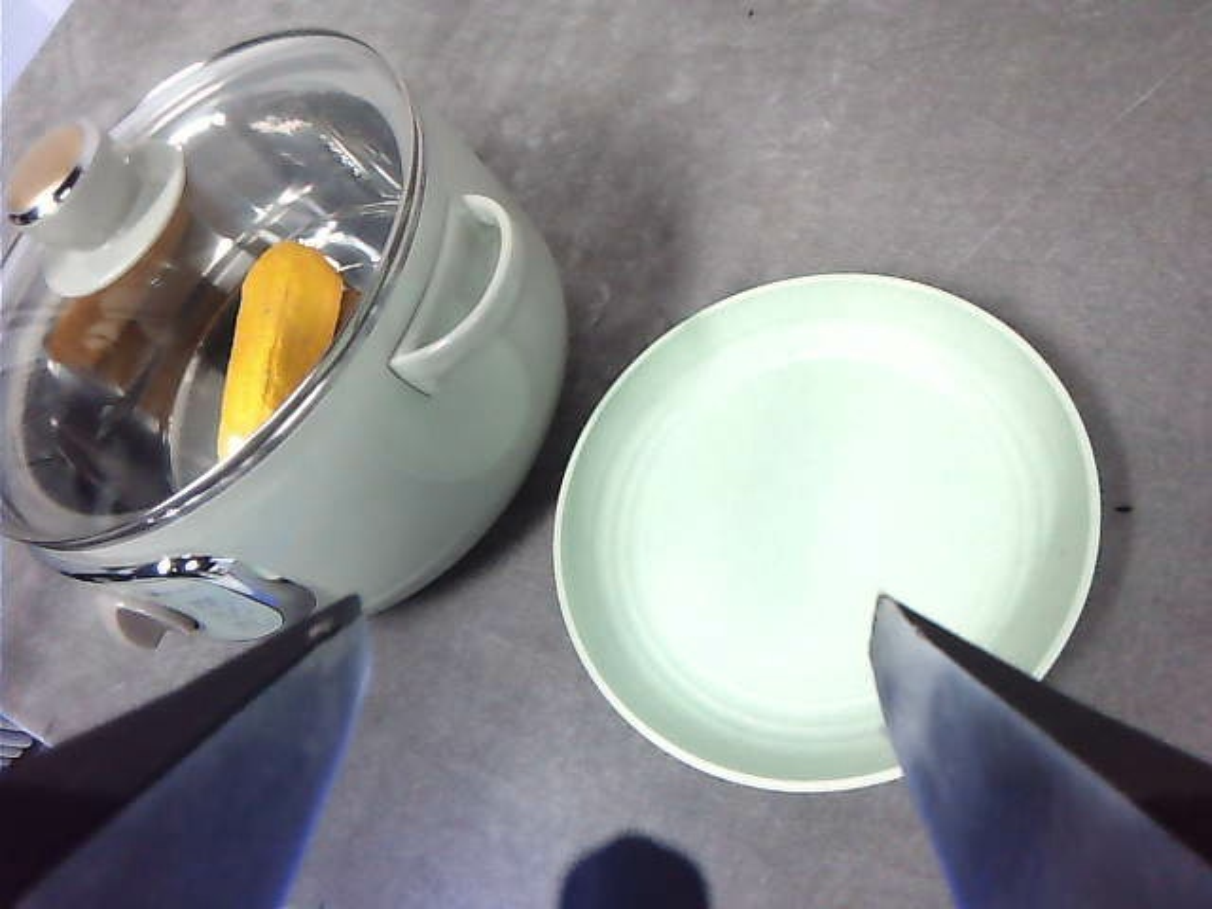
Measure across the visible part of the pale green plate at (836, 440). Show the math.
Physical size ≈ 19.9 cm
Edge pixels: (597, 684), (1048, 368)
Size in the image = √((1048 - 597)² + (684 - 368)²) = 551 px
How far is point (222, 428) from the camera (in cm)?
37.4
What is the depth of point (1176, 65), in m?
0.360
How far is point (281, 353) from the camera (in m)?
0.382
